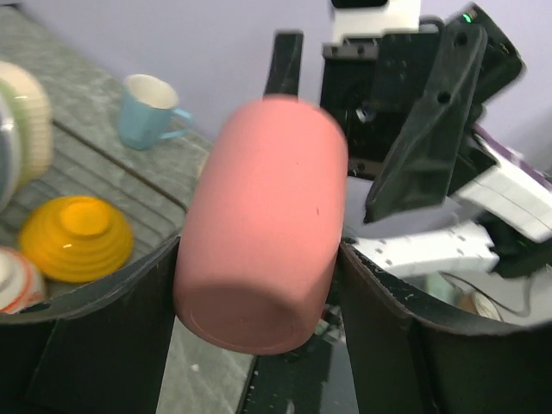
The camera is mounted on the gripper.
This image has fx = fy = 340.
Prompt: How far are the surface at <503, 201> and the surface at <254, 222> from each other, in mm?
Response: Approximately 384 mm

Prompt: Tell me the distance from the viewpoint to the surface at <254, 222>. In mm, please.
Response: Approximately 113 mm

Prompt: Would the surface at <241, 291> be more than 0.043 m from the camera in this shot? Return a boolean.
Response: True

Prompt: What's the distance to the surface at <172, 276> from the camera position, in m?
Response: Approximately 0.125 m

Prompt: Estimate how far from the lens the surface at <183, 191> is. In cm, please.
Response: Approximately 61.1 cm

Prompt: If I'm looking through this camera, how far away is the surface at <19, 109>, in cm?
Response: Approximately 36.3 cm

